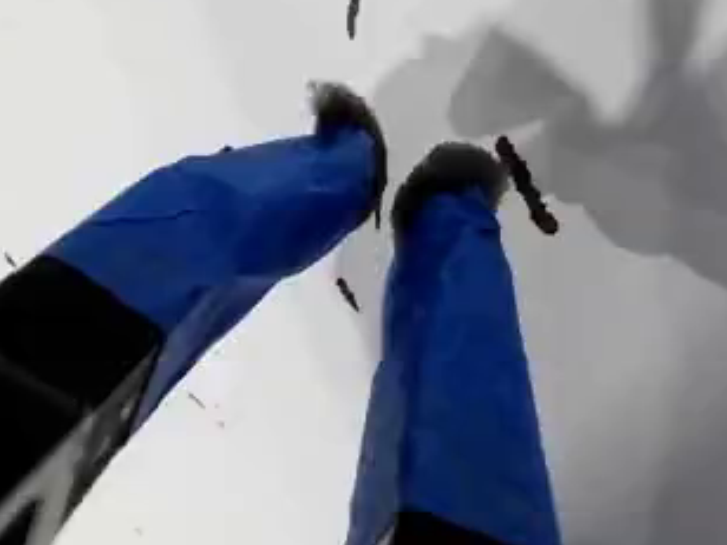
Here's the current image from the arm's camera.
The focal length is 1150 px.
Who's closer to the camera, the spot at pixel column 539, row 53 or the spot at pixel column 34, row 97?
the spot at pixel column 539, row 53

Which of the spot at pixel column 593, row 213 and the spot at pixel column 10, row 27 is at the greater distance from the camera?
the spot at pixel column 10, row 27

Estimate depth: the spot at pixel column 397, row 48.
approximately 206 mm

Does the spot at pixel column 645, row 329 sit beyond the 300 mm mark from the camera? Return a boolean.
false

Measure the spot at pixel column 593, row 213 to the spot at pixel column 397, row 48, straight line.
approximately 46 mm

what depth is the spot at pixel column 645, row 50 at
approximately 179 mm

